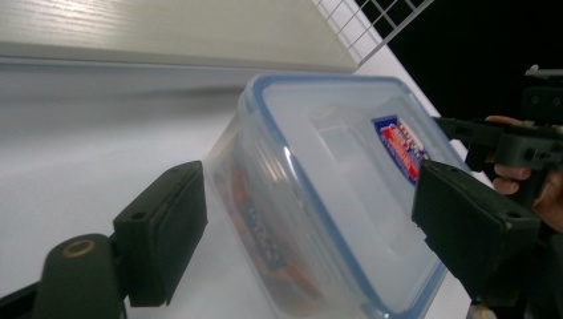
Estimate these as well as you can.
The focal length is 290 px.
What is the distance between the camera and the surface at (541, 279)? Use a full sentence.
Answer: The camera is separated from the surface at (541, 279) by 6.1 cm.
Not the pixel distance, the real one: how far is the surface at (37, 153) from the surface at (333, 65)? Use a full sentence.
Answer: The 3D distance between the surface at (37, 153) and the surface at (333, 65) comes to 27.8 cm.
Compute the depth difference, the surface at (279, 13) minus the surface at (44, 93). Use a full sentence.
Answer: Compared with the surface at (44, 93), the surface at (279, 13) is farther from the lens by 16.6 cm.
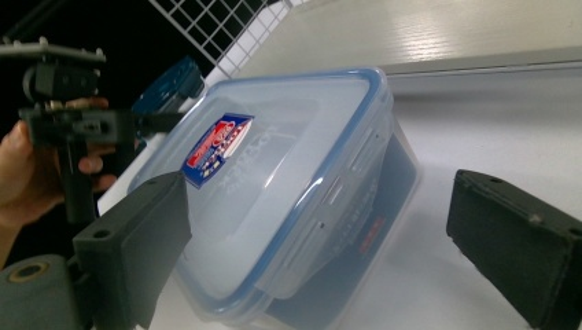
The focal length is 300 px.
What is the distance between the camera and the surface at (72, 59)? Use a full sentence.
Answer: The camera is separated from the surface at (72, 59) by 27.7 cm.
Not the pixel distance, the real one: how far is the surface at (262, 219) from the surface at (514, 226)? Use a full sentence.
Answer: The 3D distance between the surface at (262, 219) and the surface at (514, 226) comes to 8.1 cm.
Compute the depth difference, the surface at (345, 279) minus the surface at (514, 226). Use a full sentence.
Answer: Compared with the surface at (514, 226), the surface at (345, 279) is farther from the lens by 7.3 cm.
